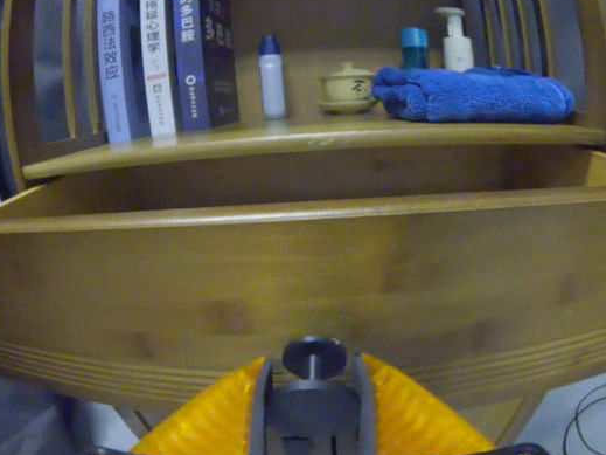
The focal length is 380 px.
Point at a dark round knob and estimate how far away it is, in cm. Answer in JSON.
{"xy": [315, 356], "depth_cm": 15.2}
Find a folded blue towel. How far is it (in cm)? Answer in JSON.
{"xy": [474, 97], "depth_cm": 31.3}
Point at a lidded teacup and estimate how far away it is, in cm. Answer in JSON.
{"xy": [348, 87], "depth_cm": 50.2}
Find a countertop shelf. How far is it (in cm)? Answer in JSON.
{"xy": [308, 135], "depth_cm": 28.4}
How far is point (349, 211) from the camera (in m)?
0.14
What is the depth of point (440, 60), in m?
0.59
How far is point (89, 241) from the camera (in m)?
0.15
